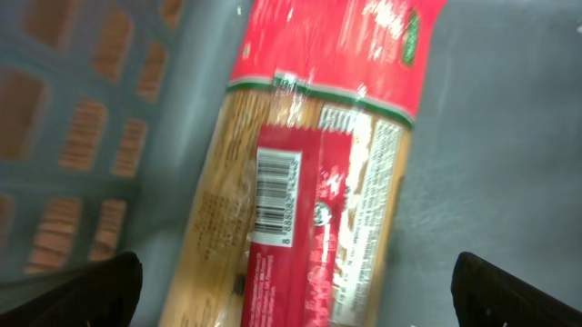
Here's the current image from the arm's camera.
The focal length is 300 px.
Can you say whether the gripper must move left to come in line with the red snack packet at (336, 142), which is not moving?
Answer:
No.
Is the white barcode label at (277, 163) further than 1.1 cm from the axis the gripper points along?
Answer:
Yes.
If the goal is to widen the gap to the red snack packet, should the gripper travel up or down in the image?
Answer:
Down.
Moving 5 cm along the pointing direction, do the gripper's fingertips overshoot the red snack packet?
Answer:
Yes.
